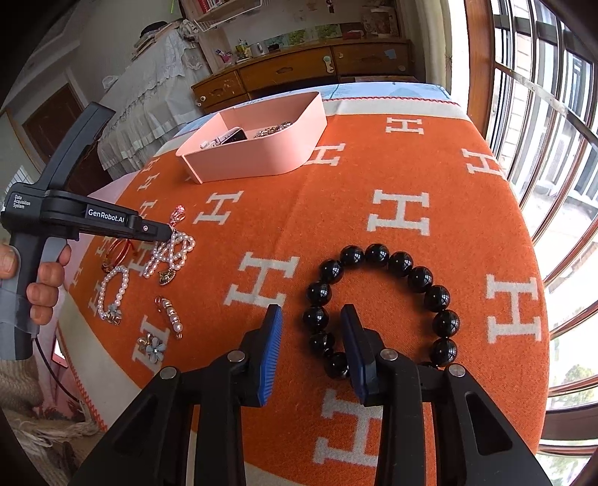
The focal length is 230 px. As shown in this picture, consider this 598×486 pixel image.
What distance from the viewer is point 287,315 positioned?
0.450 ft

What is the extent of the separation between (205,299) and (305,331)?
3.27 inches

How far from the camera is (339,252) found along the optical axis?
153 mm

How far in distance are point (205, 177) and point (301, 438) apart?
27.9cm

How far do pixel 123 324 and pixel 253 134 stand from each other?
0.991 feet

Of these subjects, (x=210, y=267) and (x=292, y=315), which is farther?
(x=210, y=267)

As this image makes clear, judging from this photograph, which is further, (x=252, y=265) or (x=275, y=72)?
(x=275, y=72)

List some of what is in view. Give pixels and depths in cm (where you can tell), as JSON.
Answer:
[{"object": "pearl clip", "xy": [172, 318], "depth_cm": 15.1}, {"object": "black bead bracelet", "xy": [381, 299]}, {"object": "pearl bracelet", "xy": [112, 295]}]

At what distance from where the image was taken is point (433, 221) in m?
0.15

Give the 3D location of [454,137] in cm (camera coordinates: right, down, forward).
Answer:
(16.6, -13.6, 19.5)

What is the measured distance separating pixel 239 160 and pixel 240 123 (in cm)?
14.6

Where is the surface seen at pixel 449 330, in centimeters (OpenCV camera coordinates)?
(7.2, 3.7, 9.6)

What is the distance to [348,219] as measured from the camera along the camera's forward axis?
0.545 feet

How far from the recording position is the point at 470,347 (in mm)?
97

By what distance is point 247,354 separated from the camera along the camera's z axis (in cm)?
7.7

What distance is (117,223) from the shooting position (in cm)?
12.6

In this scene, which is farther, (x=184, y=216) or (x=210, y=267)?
(x=184, y=216)

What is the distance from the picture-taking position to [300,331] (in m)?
0.13
